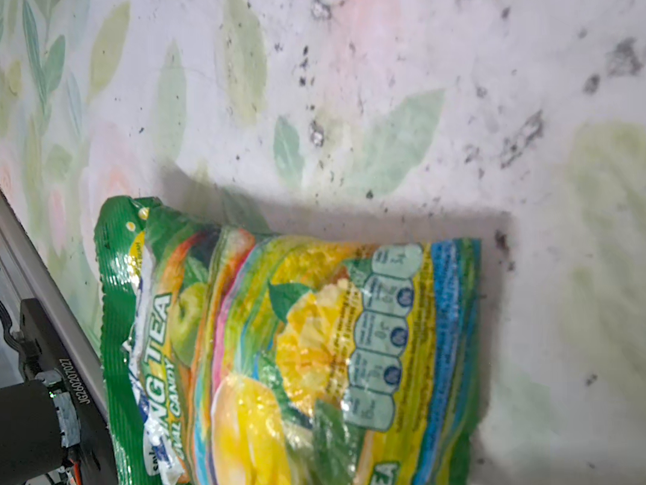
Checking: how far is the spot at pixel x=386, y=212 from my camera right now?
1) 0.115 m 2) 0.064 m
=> 1
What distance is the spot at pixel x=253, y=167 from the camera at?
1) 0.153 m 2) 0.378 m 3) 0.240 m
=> 1
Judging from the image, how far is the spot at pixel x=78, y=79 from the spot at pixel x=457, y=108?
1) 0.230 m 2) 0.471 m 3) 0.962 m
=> 1
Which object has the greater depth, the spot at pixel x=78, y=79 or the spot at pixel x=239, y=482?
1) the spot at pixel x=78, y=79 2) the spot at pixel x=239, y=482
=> 1
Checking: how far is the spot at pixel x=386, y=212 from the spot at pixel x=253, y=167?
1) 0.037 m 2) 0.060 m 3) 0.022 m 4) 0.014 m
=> 2
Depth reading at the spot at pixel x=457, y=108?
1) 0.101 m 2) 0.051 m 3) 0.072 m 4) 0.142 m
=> 1
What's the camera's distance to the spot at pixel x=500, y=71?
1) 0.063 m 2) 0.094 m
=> 2
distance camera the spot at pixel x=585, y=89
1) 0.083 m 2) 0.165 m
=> 1
